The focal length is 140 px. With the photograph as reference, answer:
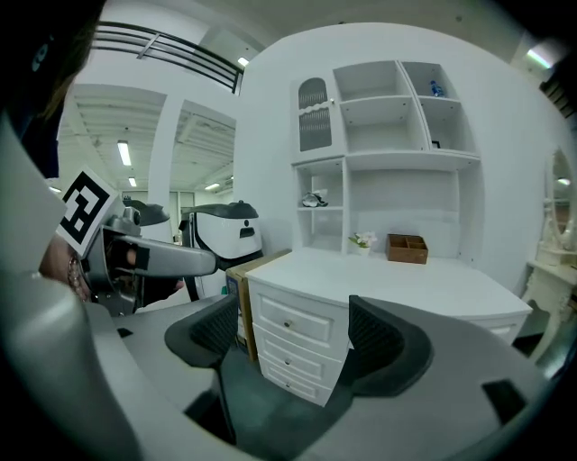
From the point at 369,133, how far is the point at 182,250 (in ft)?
3.480

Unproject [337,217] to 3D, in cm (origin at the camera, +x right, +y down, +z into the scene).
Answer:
(33.6, -9.3, 93.2)

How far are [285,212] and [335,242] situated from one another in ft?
1.704

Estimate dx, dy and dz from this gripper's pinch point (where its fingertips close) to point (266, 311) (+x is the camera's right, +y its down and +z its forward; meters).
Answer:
(-0.081, 0.250, 0.352)

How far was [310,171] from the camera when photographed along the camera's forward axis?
2.591ft

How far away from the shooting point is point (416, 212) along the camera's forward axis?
2.066ft

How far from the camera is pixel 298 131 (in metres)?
0.671

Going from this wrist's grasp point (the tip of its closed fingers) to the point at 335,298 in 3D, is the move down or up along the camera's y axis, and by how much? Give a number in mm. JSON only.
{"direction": "down", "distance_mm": 123}

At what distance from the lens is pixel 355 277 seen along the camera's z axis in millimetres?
431

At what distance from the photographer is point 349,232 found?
67.9 centimetres

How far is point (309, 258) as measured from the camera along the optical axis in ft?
2.141

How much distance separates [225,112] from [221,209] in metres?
1.478

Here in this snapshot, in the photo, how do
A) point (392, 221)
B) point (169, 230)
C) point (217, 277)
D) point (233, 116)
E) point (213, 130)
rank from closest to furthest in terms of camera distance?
1. point (169, 230)
2. point (392, 221)
3. point (217, 277)
4. point (233, 116)
5. point (213, 130)

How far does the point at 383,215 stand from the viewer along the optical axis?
0.736 metres

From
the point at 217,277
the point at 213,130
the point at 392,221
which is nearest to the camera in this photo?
the point at 392,221

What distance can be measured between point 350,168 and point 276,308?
2.599 feet

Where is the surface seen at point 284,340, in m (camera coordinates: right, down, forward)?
(-0.021, 0.412, 0.427)

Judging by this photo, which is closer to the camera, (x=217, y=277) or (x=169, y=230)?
(x=169, y=230)

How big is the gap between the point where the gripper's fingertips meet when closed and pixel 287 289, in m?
0.311

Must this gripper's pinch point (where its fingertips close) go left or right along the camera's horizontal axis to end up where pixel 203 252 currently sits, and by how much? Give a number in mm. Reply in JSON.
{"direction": "left", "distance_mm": 75}

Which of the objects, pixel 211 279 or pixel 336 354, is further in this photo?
pixel 211 279

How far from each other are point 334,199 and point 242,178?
111.1 centimetres

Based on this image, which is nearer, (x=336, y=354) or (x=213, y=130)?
(x=336, y=354)

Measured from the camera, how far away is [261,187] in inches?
51.56

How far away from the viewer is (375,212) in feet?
2.496

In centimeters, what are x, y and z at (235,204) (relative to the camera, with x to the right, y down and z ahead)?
(-41.3, -19.6, 98.7)

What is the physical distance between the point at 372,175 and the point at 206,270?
3.100 ft
